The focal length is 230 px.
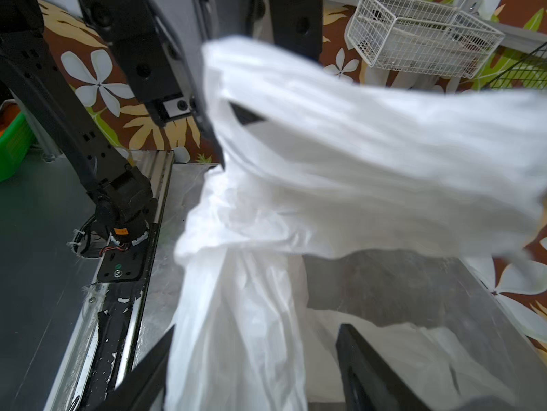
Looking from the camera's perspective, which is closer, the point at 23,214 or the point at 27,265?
the point at 27,265

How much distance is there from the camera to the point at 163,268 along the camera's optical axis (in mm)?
442

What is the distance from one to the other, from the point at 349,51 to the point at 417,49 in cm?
17.5

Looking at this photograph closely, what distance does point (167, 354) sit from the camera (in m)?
0.073

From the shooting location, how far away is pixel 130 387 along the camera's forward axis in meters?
0.060

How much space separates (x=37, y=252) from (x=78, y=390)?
0.261 meters

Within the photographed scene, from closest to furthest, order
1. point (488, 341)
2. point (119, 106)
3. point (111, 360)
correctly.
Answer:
point (111, 360), point (488, 341), point (119, 106)

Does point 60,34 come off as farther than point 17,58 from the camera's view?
Yes

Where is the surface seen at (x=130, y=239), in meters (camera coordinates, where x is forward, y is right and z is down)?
(0.438, -0.282, 0.063)

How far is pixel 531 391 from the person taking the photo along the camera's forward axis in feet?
1.343

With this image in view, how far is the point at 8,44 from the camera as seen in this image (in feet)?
0.797

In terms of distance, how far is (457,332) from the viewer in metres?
0.458

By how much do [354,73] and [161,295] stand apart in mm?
691

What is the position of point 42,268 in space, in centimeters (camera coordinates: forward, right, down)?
(39.5, -42.0, 10.6)

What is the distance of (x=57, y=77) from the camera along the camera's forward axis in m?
0.285

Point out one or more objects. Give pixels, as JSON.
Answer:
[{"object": "bag", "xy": [236, 331]}]

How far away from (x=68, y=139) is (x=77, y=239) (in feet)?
0.765

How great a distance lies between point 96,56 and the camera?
0.496 m
